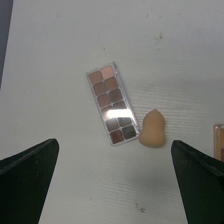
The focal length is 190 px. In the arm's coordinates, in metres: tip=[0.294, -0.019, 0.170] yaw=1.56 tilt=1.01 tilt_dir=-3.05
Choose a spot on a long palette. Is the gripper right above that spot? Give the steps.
Long palette: pixel (112, 104)
Where the gripper would land: (134, 144)
Error right in the image: about -0.035 m
Error up in the image: about 0.063 m
Image right, in the arm's axes = (cos(yaw), sin(yaw)) = (cos(1.56), sin(1.56)) = (0.011, 1.000)
Image up, in the arm's axes = (-sin(yaw), cos(yaw)) = (-1.000, 0.011)
Move = error right * image right + error up * image up = -0.035 * (0.011, 1.000) + 0.063 * (-1.000, 0.011) = (-0.063, -0.034) m
Target = tip + move = (0.294, -0.019) + (-0.063, -0.034) = (0.231, -0.053) m
Distance to move = sqrt((-0.063)^2 + (-0.034)^2) = 0.072 m
Lined up (within 0.02 m)? 0.072 >= 0.02, so no
